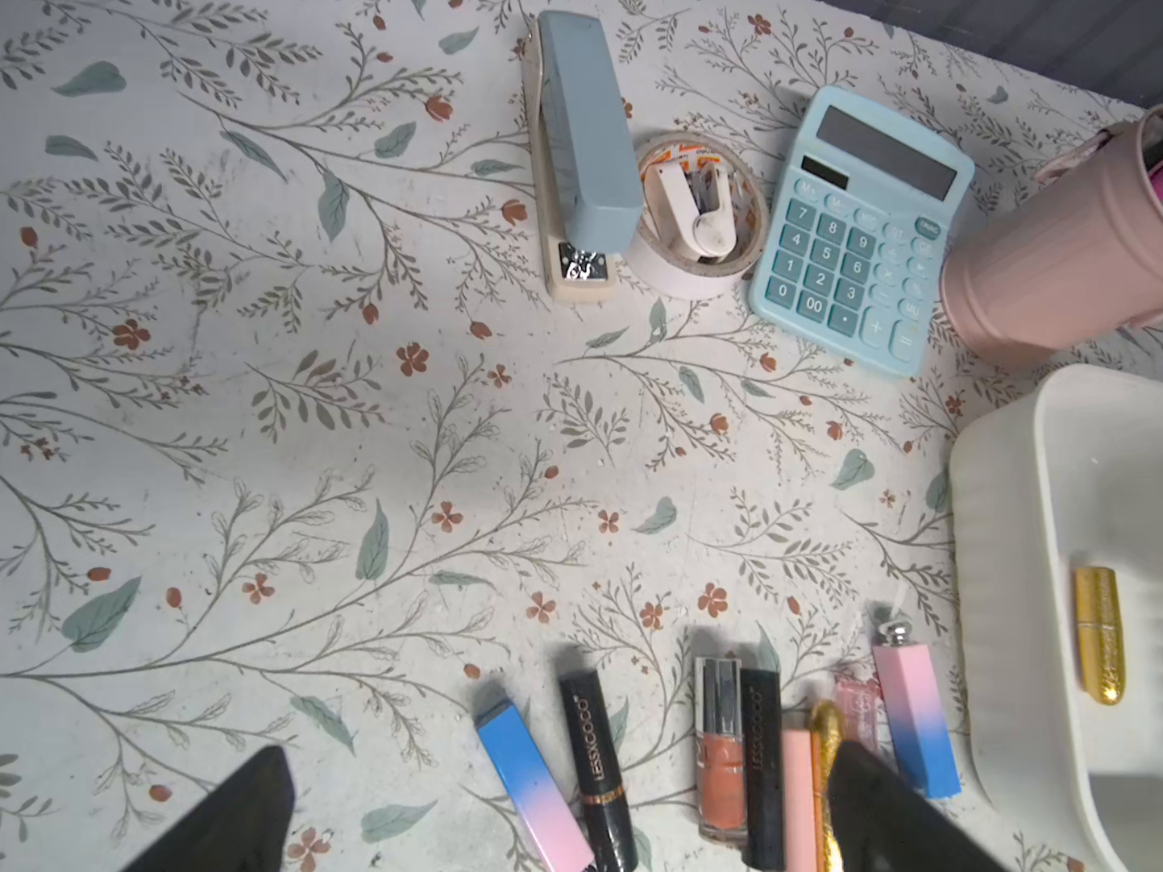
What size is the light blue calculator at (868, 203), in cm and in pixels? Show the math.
Actual span ≈ 15.1 cm
Edges: (829, 349), (894, 112)
Span in pixels = √((894 − 829)² + (349 − 112)²) = 246 px
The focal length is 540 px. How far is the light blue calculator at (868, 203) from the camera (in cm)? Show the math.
Depth = focal length × actual span / span in pixels = 540 × 15.1 / 246 = 33.1 cm
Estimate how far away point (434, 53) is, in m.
0.326
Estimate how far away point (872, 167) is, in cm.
34.5
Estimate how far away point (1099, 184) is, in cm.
28.4
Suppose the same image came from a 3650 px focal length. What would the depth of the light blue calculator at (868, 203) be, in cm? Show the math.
Depth = focal length × actual span / span in pixels = 3650 × 15.1 / 246 = 224.0 cm
